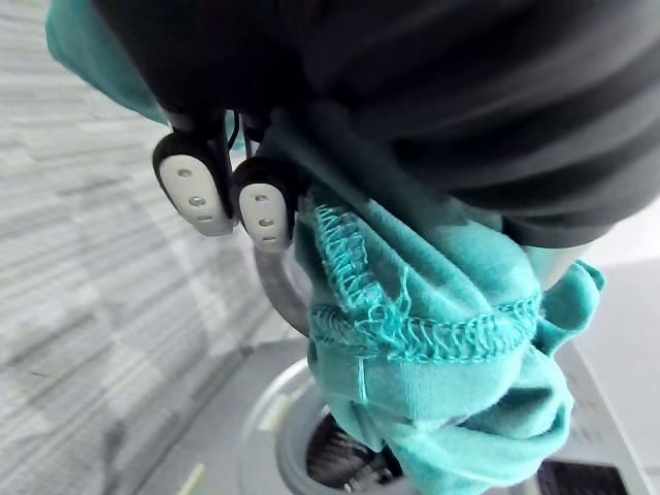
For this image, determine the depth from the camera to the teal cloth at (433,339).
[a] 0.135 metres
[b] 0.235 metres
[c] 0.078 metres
[c]
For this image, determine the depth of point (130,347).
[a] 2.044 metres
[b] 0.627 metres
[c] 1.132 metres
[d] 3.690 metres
[b]
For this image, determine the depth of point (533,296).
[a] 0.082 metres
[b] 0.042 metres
[a]
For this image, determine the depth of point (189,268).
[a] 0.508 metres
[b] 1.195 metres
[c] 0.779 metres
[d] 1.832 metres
[c]
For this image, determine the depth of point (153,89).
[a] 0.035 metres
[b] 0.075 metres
[b]
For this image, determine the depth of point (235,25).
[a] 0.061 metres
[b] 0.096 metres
[a]
